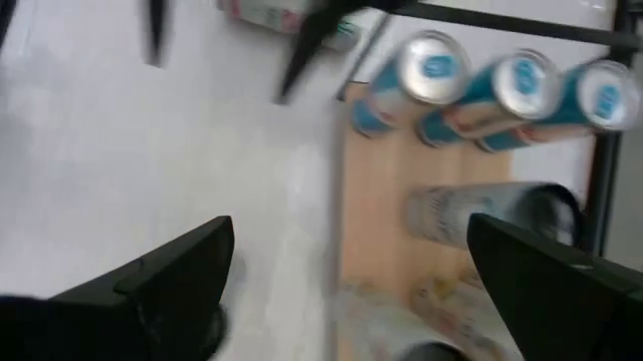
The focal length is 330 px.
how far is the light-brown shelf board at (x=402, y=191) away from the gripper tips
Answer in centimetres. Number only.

25.3

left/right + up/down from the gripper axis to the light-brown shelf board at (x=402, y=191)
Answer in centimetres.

right 7.8 / down 7.8

